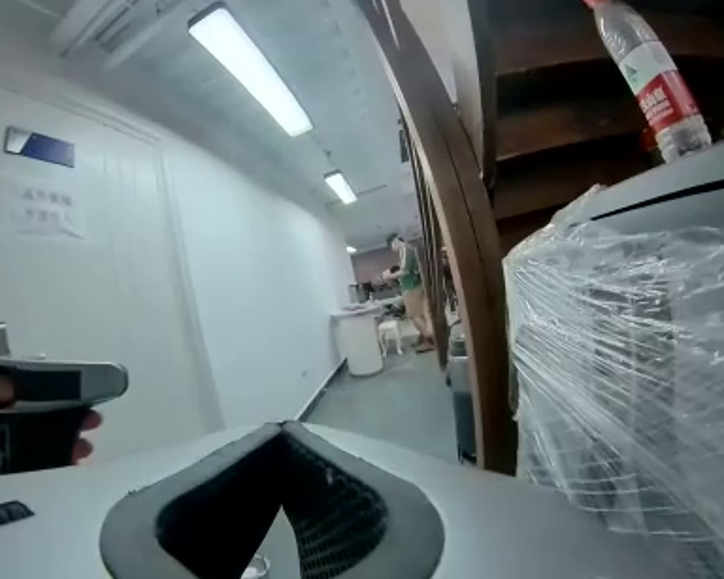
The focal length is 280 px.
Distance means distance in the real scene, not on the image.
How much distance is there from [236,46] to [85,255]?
1.15 meters

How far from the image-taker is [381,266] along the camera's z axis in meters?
4.49

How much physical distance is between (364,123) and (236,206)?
64.61 inches

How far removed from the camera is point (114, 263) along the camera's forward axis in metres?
0.83

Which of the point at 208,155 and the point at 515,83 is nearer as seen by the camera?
the point at 515,83

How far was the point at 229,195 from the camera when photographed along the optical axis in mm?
1797

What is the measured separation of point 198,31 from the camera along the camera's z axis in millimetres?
813

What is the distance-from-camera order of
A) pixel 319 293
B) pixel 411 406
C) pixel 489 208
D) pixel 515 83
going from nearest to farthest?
pixel 515 83 < pixel 489 208 < pixel 411 406 < pixel 319 293

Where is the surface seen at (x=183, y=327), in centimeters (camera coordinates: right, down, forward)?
(-82.6, 18.5, 115.2)

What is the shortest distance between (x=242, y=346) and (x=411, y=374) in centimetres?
200.8

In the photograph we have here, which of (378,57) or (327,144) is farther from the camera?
(327,144)

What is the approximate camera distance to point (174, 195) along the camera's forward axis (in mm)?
1235

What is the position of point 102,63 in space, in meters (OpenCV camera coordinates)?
(-1.214, -1.190, 0.807)

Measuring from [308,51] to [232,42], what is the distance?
2.588ft

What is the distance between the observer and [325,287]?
3.61 m

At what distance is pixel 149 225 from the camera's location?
1.04 m

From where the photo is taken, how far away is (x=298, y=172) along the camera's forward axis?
331.9cm

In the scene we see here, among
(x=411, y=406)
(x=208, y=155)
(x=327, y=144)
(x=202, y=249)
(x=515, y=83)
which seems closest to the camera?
(x=515, y=83)

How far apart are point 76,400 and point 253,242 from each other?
2.06 meters

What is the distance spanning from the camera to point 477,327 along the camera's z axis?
0.90m

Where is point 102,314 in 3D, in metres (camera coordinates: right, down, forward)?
(-0.918, 0.095, 0.746)

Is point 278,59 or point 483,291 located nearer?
point 483,291

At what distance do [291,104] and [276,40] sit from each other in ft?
1.40
